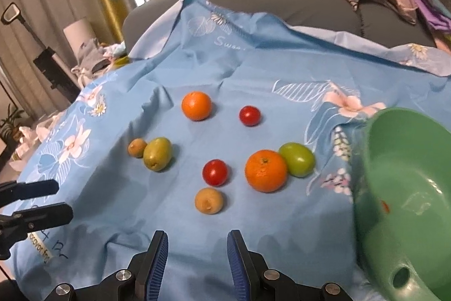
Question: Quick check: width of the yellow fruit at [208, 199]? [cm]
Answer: 2.7 cm

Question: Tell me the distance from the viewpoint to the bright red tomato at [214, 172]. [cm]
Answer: 21.2 cm

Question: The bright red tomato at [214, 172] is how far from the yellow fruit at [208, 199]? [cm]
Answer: 3.4 cm

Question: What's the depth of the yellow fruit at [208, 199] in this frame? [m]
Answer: 0.192 m

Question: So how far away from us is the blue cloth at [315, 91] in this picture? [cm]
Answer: 24.9 cm

